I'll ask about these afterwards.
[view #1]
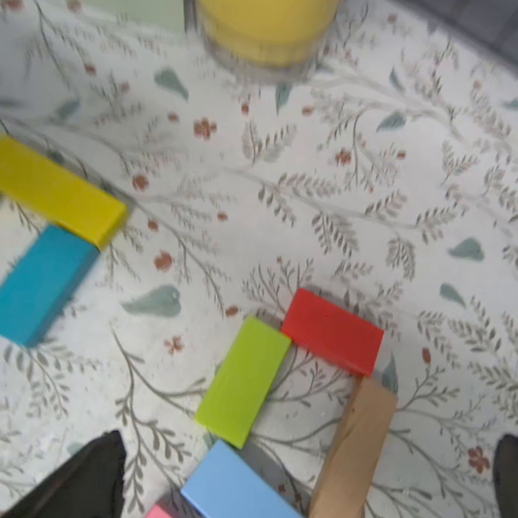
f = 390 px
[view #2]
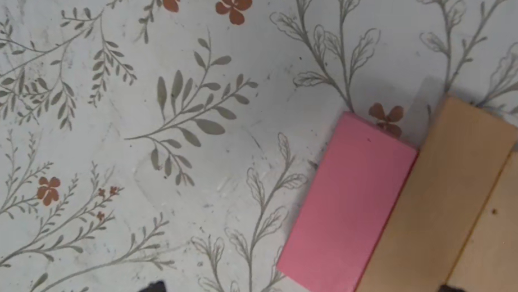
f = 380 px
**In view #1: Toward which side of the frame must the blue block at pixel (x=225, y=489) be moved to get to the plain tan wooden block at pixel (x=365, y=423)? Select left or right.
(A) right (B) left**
(A)

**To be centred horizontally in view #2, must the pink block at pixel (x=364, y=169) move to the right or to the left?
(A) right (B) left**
(B)

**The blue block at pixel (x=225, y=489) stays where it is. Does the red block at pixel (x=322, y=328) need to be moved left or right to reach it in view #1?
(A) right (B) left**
(B)

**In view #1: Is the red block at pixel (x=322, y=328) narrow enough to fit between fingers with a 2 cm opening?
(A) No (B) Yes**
(A)

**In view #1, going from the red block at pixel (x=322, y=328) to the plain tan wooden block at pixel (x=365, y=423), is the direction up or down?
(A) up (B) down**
(B)

